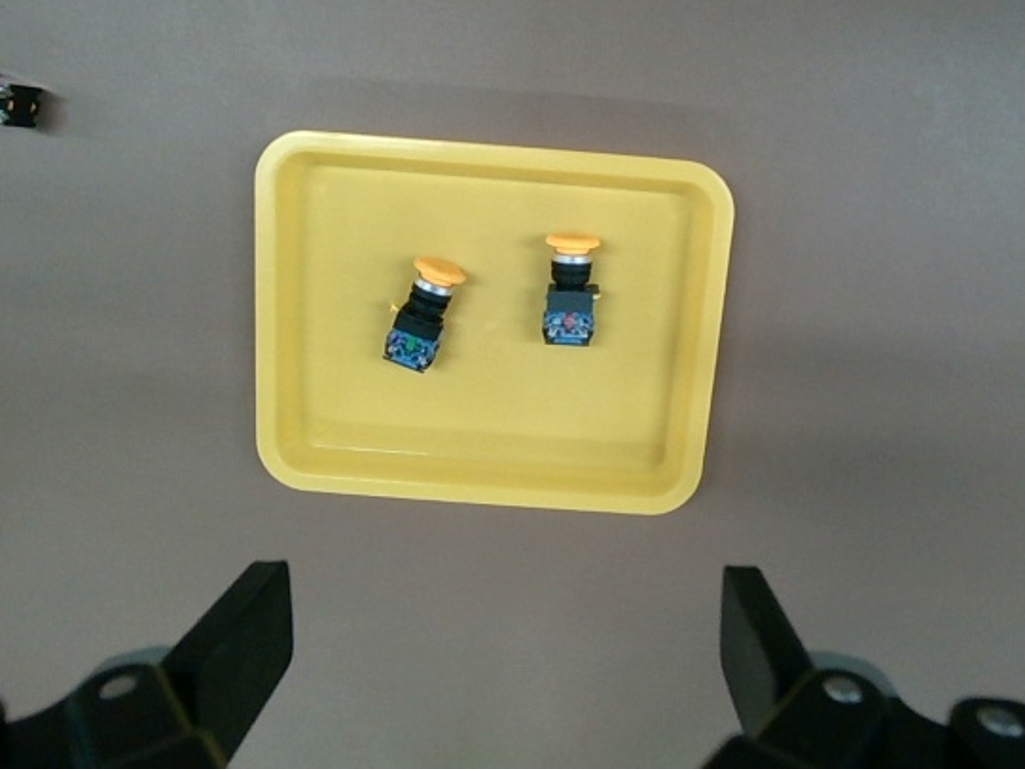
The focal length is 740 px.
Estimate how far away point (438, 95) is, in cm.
52.8
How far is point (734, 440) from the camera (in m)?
0.58
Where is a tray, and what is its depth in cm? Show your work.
Position in the image: (518, 419)
Opposite edges: (256, 307), (717, 341)
Apparent span = sqrt((717 - 256)^2 + (341 - 307)^2) = 462 px
Real span: about 33.9 cm
Depth = focal length * real span / apparent span = 740 * 33.9 / 462 = 54.3 cm
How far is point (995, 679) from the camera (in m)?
0.63
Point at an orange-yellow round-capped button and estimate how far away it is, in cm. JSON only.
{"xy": [438, 271], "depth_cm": 54.2}
